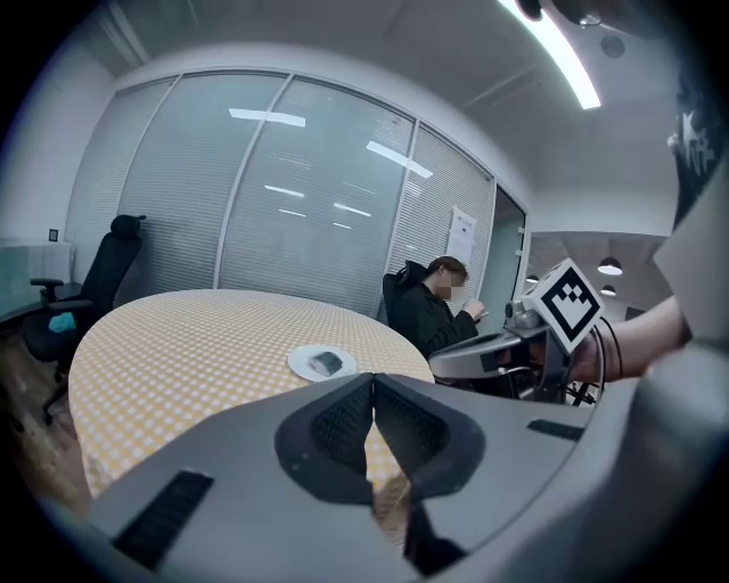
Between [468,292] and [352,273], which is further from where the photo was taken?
[468,292]

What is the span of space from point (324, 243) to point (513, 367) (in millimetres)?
1081

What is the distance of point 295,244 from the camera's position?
0.996m

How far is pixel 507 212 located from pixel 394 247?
6.243 ft

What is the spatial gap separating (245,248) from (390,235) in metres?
0.956

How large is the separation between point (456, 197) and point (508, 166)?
1298 millimetres

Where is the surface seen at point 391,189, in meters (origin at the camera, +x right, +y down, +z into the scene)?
(0.179, -0.731, 1.137)

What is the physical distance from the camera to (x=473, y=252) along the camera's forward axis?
150.3 centimetres

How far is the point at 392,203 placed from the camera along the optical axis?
1.159m

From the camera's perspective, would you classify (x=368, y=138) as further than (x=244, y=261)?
Yes

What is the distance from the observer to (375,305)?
49.19 inches

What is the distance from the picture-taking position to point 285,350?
0.381m

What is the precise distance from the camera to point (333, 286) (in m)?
1.121

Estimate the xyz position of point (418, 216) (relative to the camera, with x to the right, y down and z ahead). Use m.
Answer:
(0.403, -0.569, 1.244)

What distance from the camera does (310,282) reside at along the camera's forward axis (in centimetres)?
106.8

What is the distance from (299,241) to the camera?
1.001m

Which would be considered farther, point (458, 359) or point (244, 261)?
point (244, 261)
